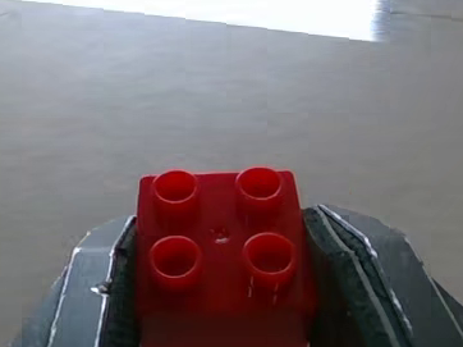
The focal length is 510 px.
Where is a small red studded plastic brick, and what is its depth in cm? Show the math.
Location: (223, 277)
Endpoints: (137, 283), (312, 280)
Size in the image = √((312 - 137)² + (283 - 280)²) = 175 px
Physical size ≈ 2.8 cm
Depth = focal length · physical size / size in the image = 510 · 2.8 / 175 = 8.2 cm
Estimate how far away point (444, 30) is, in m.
0.236
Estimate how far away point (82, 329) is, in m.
0.064
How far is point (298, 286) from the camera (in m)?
0.079
